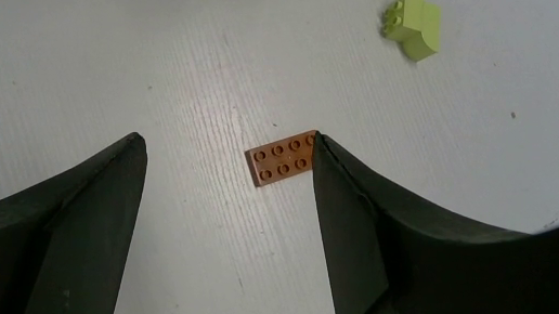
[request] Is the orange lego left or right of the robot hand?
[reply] Right.
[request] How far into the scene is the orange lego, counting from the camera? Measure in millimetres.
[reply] 356mm.
